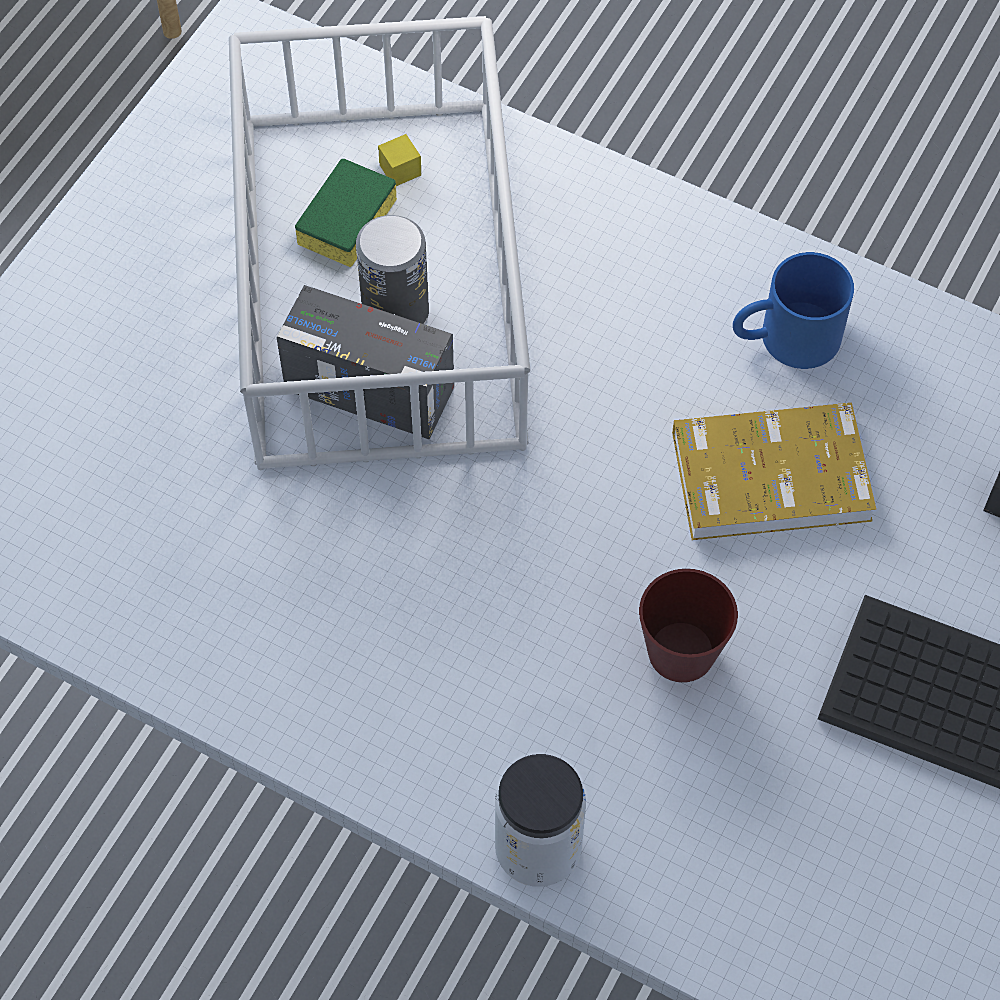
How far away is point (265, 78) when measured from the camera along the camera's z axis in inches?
90.04

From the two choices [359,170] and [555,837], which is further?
[359,170]

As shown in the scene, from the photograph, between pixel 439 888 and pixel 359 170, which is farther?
pixel 439 888

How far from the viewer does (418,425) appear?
2008mm

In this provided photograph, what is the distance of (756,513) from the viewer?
200.4 cm

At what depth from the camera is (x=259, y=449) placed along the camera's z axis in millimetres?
2021

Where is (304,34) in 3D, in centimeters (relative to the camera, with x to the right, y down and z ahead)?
(-19.3, -46.1, 213.5)

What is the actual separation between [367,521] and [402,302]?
0.22 meters

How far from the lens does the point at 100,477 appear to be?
205.0 cm

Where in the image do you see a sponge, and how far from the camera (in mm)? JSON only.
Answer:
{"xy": [344, 210], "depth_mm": 2163}

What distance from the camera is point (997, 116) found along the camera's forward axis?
10.411 ft

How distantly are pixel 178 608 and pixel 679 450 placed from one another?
0.49 meters

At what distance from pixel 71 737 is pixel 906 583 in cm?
116.8

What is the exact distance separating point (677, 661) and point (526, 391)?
0.942 ft

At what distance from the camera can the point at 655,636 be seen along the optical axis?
196.5 centimetres

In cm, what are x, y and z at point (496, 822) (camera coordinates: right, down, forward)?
(-0.3, 26.8, 179.1)

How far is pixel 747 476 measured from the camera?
2.02 metres

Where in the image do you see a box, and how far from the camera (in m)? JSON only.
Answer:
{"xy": [365, 350], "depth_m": 2.007}

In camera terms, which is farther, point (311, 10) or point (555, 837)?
point (311, 10)
